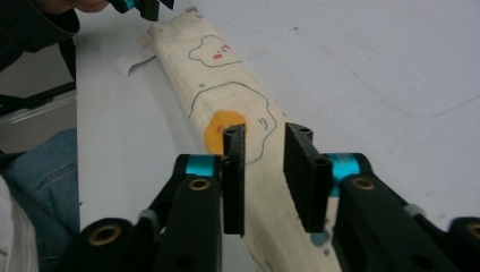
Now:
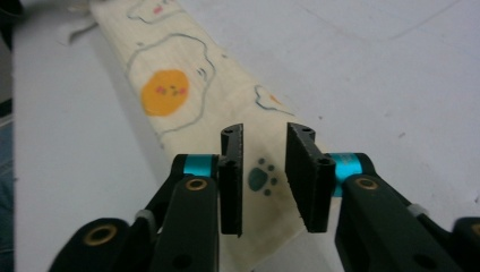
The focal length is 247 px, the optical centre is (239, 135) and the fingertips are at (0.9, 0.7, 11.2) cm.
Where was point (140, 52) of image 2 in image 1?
[202, 93]
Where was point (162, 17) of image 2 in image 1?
[223, 64]
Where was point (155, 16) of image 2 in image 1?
[215, 61]
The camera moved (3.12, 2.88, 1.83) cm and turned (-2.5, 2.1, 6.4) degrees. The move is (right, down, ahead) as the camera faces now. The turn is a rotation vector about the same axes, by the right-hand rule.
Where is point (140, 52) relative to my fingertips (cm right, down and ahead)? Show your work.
Match in image 1: (202, 93)
Lens distortion: small
With the camera's turn undone = (202, 93) rotated by (2.5, -2.1, -6.4) degrees = (187, 87)
Disparity in x = 187 - 140 = 47 px
Pixels from centre = 187 - 239 = -52 px
Depth = (focal length * move right - pixels from centre * move ahead) / disparity = (247 * 3.12 - (-52) * 1.83) / 47 = (770.64 - (-95.16)) / 47 = 865.8 / 47 = 18.4 cm
Right of the camera = (x - centre x) * depth / focal length = (140 - 239) * 18.4 / 247 = -7.4 cm
Down from the camera = (y - centre y) * depth / focal length = (52 - 135) * 18.4 / 247 = -6.2 cm
From the fingertips = (right, down, depth) - fingertips = (-7.4, -6.2, 18.4) - (0.9, 0.7, 11.2) = (-8.3, -6.9, 7.2) cm
Between the fingers? no
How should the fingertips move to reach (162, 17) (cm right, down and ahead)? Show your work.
Match in image 1: (223, 64)
Lens distortion: small
With the camera's turn undone = (223, 64) rotated by (2.5, -2.1, -6.4) degrees = (205, 55)
Disparity in x = 205 - 162 = 43 px
Pixels from centre = 205 - 239 = -34 px
Depth = (focal length * move right - pixels from centre * move ahead) / disparity = (247 * 3.12 - (-34) * 1.83) / 43 = (770.64 - (-62.22)) / 43 = 832.86 / 43 = 19.4 cm
Right of the camera = (x - centre x) * depth / focal length = (162 - 239) * 19.4 / 247 = -6.0 cm
Down from the camera = (y - centre y) * depth / focal length = (17 - 135) * 19.4 / 247 = -9.3 cm
From the fingertips = (right, down, depth) - fingertips = (-6.0, -9.3, 19.4) - (0.9, 0.7, 11.2) = (-6.9, -10.0, 8.2) cm
Between the fingers? no
